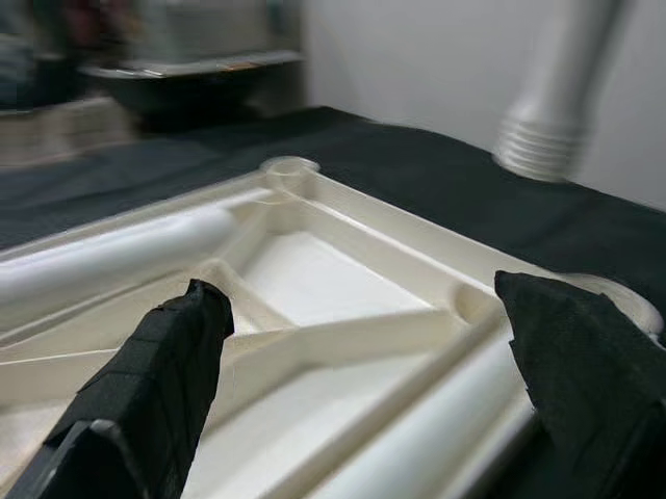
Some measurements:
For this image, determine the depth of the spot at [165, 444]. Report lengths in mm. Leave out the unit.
69
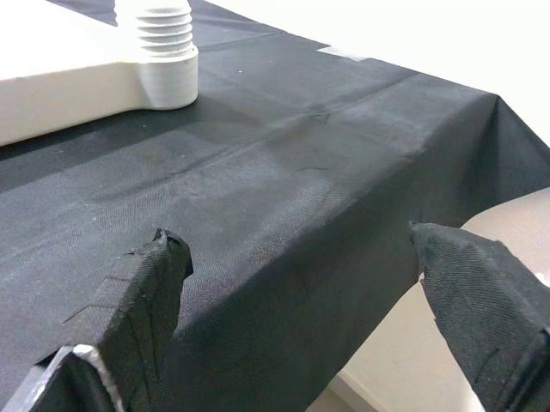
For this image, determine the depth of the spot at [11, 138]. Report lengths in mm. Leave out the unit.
199
